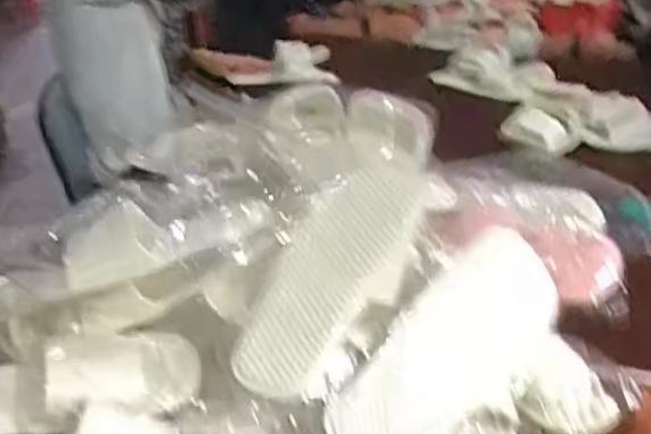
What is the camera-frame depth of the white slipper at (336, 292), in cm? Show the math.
Opposite edges: (407, 167), (246, 390)
True span across the line of sight ~ 25.6 cm
Apparent span = sqrt((407 - 246)**2 + (390 - 167)**2) = 275 px
Focal length ~ 770 px
Distance from the camera = focal length * true span / apparent span = 770 * 25.6 / 275 = 71.7 cm
